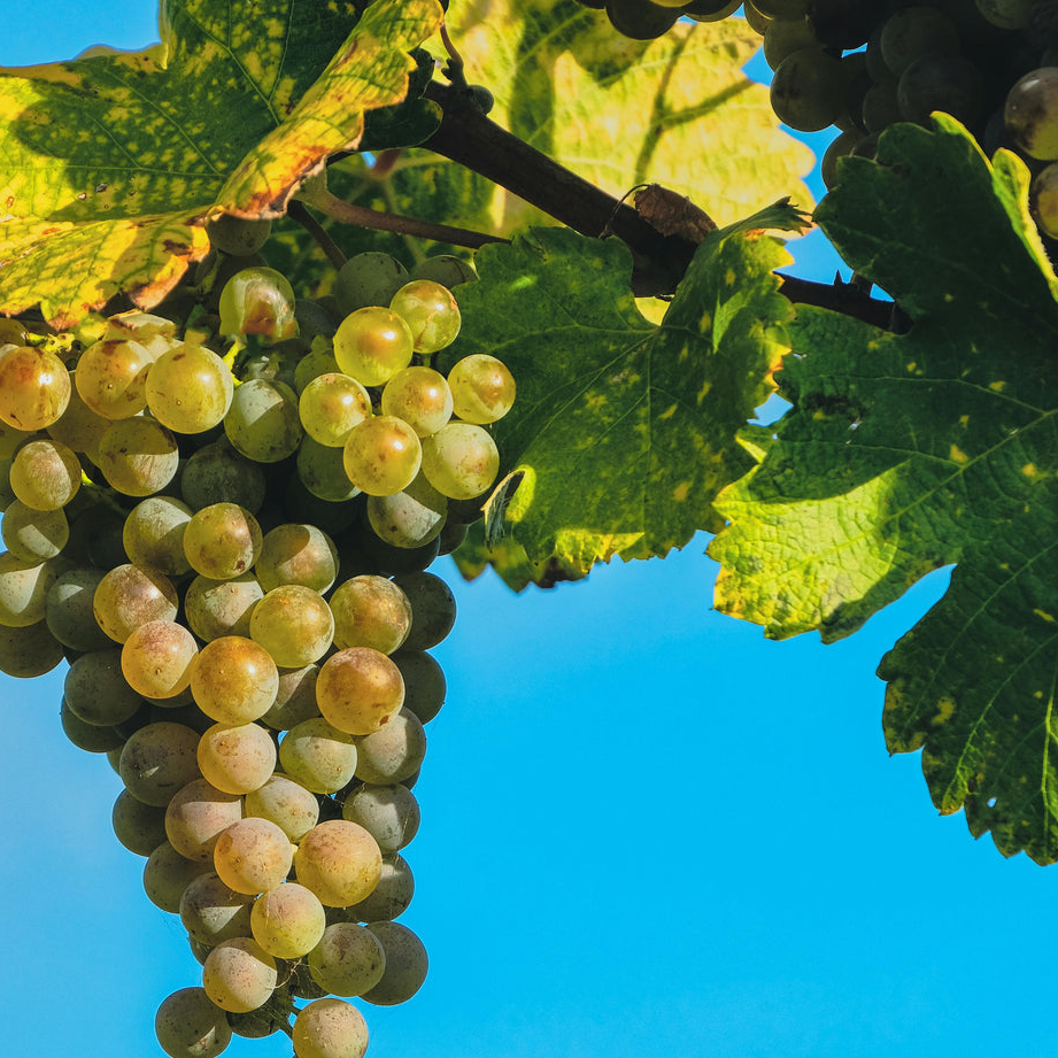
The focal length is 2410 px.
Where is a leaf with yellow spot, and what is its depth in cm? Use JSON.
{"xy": [624, 390], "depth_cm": 44.0}
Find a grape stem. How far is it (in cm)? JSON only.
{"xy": [607, 210], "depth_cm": 44.9}
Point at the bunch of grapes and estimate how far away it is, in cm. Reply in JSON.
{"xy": [249, 620], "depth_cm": 42.3}
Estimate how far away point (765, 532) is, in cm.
40.5
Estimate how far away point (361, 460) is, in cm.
40.8
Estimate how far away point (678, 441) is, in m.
0.430
